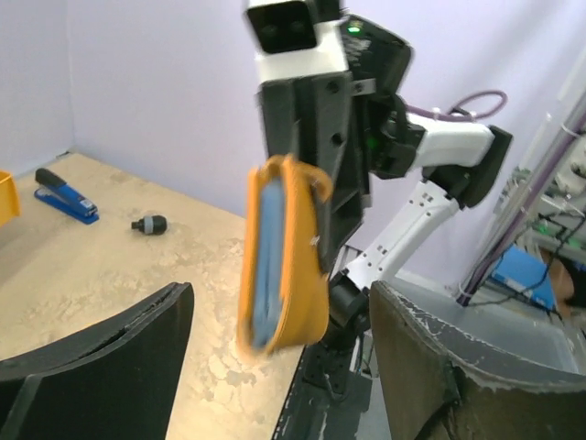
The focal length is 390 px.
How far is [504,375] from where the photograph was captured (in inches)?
2.50

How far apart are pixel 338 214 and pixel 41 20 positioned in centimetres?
88.0

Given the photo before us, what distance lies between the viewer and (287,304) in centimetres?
14.1

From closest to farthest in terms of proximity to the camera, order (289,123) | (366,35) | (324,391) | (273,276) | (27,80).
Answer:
(273,276)
(289,123)
(366,35)
(324,391)
(27,80)

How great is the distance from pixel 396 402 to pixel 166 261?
0.712 m

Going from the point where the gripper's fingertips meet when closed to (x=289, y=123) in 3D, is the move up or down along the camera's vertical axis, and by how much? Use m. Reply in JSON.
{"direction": "up", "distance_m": 0.087}

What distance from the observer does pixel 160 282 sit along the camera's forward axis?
28.36 inches

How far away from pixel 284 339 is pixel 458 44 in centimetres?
74.7

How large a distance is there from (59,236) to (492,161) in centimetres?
75.5

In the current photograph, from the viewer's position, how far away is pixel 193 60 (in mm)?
833

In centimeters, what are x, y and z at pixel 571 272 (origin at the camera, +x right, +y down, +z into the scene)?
(97.1, 18.3, 133.6)

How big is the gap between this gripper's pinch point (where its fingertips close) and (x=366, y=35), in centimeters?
24.4

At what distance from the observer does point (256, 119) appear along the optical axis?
85.0cm

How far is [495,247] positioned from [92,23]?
38.73 inches

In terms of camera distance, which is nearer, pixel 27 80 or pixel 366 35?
pixel 366 35

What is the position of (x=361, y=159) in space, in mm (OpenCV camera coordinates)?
(47, -41, 271)

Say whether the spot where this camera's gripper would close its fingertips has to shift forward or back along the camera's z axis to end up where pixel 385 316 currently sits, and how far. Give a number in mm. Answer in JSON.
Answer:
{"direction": "back", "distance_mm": 19}

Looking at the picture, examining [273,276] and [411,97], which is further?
[411,97]

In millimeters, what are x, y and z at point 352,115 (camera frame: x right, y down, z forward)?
(38, -68, 256)

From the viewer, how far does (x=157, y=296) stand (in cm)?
12.1

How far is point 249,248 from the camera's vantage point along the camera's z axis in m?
0.150

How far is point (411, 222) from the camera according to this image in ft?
1.912

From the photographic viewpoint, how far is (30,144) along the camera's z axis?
35.38 inches

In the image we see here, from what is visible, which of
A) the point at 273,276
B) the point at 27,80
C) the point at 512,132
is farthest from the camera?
the point at 27,80

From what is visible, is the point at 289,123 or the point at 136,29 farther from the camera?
the point at 136,29

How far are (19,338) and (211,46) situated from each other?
621 millimetres

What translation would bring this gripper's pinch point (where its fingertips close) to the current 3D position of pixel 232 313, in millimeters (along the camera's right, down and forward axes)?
(-104, 140, 557)
